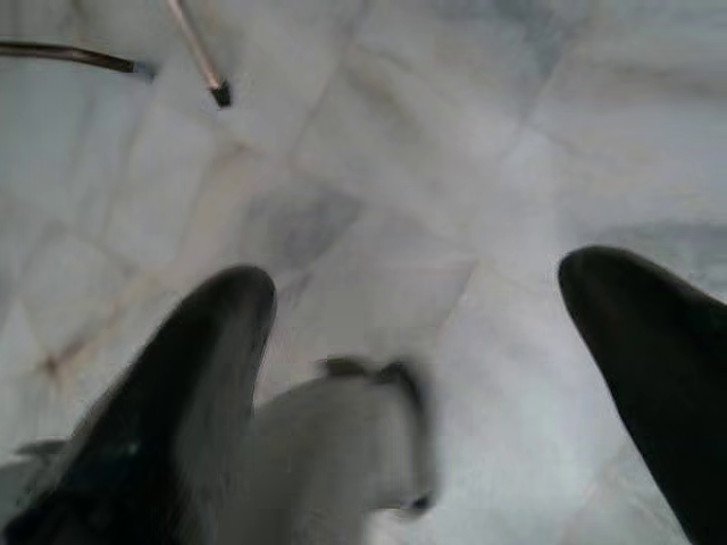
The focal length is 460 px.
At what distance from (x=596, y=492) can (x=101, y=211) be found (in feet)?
2.833

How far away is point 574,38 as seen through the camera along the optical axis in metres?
0.604

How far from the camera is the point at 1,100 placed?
85.0 cm

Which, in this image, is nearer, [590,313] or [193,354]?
[193,354]

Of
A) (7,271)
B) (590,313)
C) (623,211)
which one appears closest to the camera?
(590,313)

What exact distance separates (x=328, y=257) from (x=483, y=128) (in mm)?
276

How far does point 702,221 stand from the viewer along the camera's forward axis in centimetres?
56.6

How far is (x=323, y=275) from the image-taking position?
25.98 inches

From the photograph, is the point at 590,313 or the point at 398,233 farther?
the point at 398,233

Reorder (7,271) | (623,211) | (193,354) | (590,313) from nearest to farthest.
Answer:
(193,354) → (590,313) → (623,211) → (7,271)

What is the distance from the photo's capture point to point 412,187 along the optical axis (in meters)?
0.639

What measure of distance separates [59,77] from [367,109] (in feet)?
1.945

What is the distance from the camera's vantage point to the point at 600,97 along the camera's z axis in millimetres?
594

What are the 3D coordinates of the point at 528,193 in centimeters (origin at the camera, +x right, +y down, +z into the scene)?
(21.7, -9.7, 60.7)

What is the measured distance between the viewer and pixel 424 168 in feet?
2.092

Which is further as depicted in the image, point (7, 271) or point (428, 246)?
point (7, 271)

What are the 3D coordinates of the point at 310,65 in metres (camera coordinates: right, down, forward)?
(-0.080, -0.301, 0.684)

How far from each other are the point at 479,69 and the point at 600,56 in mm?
152

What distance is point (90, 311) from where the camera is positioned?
30.63 inches

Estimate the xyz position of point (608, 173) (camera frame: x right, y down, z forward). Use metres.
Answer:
(0.313, -0.121, 0.589)

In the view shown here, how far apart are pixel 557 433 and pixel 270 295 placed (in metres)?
0.586

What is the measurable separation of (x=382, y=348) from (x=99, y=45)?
0.729m

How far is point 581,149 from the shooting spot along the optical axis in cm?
59.6
